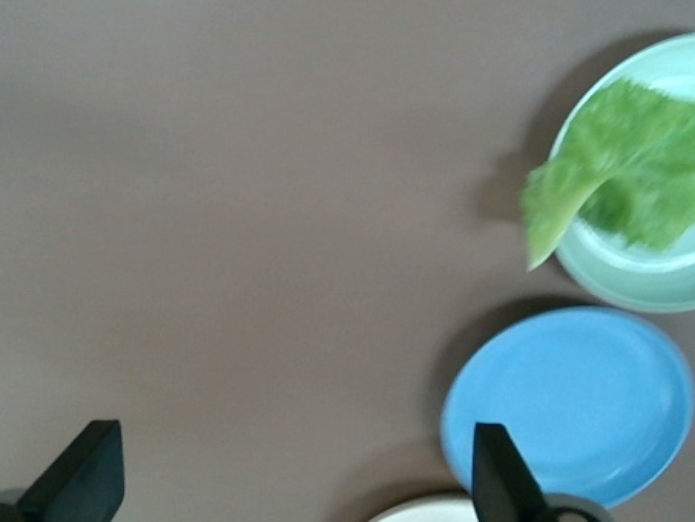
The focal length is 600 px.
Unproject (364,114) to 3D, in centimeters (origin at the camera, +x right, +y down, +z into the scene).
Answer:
(1.2, -10.5, 42.3)

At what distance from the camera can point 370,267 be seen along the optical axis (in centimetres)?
46.6

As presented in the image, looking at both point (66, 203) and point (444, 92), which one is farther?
point (66, 203)

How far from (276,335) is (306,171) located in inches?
5.47

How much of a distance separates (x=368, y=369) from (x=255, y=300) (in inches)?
4.37

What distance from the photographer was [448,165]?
1.435ft

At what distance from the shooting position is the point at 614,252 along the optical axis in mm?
450

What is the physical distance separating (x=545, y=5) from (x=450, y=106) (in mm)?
92

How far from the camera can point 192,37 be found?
1.321ft

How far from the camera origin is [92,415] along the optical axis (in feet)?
1.69

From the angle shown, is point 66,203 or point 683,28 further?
point 66,203

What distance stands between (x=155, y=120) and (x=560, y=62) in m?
0.29

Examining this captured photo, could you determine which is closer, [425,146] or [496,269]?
[425,146]

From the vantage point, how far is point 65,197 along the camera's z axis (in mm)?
444

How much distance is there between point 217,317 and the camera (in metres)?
0.48

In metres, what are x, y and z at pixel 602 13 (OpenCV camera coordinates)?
(0.174, -0.169, 0.399)

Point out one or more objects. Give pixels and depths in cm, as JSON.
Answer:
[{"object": "lettuce", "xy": [639, 169], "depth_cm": 41.4}]

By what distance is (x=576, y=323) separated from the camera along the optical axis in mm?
470
